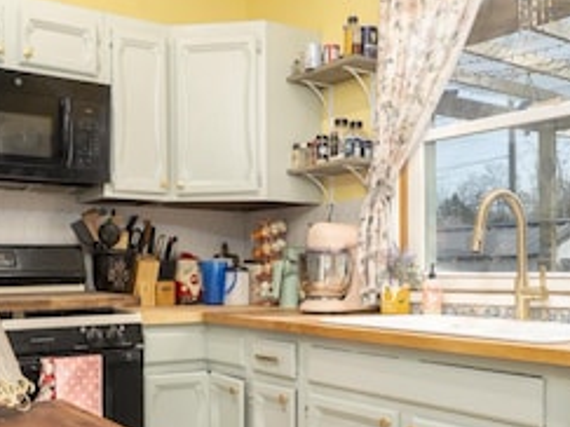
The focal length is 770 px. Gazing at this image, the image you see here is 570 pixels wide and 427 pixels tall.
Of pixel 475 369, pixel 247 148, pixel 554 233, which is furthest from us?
pixel 247 148

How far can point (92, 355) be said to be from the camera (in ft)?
9.37

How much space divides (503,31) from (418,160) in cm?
60

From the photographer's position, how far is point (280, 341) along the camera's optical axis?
2809 millimetres

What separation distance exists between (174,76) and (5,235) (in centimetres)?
105

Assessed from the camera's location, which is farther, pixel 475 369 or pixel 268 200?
pixel 268 200

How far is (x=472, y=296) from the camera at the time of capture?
2.95 m

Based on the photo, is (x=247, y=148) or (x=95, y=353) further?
(x=247, y=148)

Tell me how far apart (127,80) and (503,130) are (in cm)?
161

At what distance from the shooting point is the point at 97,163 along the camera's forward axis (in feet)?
10.7

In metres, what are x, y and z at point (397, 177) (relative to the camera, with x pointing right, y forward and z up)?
(0.46, 3.24, 0.15)

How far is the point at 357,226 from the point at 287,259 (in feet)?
1.13

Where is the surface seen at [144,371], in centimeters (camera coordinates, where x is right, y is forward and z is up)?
(-56, 302, -63)

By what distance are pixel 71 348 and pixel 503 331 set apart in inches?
60.1

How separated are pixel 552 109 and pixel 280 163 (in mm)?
1257

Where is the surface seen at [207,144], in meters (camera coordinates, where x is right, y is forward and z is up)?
(-0.36, 3.55, 0.31)

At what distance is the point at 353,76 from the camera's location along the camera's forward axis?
354cm

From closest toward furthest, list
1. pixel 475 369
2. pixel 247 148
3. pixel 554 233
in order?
pixel 475 369 → pixel 554 233 → pixel 247 148

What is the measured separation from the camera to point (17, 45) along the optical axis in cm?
312

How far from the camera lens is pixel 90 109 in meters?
3.24

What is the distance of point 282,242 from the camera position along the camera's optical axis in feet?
12.1

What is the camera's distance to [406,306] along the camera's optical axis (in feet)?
9.99
